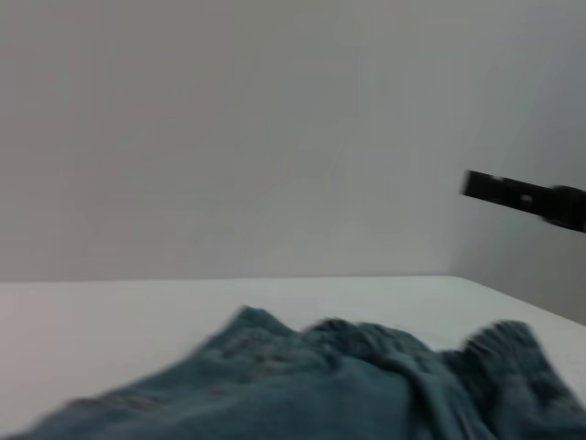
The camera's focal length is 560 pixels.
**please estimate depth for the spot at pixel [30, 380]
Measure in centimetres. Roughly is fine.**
33 cm.

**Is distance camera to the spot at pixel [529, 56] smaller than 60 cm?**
No.

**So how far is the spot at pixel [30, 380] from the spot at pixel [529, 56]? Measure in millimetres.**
Just about 777 mm.

